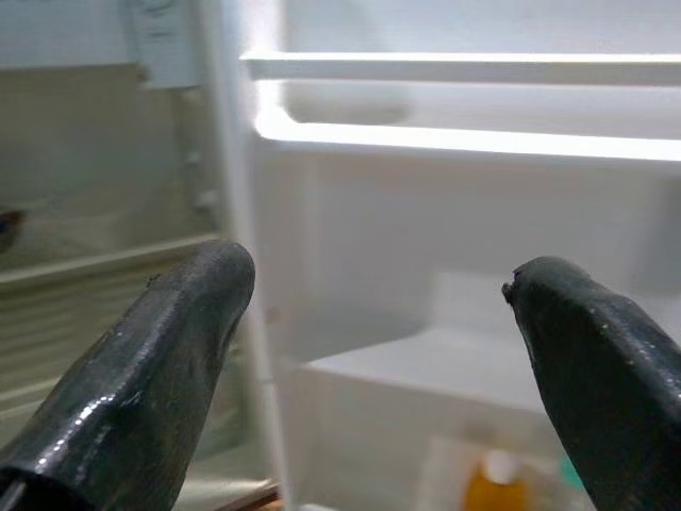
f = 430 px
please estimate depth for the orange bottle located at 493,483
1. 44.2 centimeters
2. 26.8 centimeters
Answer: 1
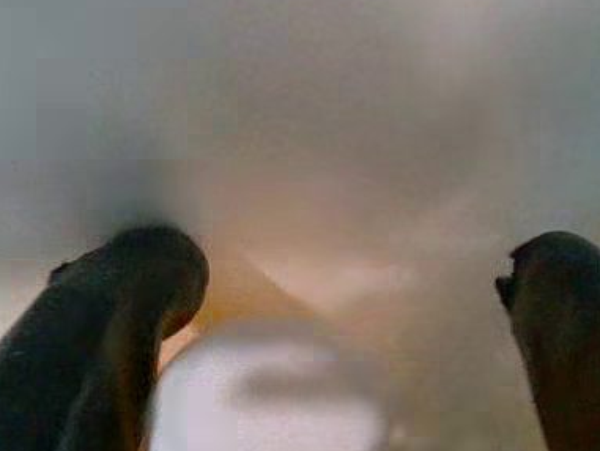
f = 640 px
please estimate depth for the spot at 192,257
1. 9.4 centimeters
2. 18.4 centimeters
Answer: 1
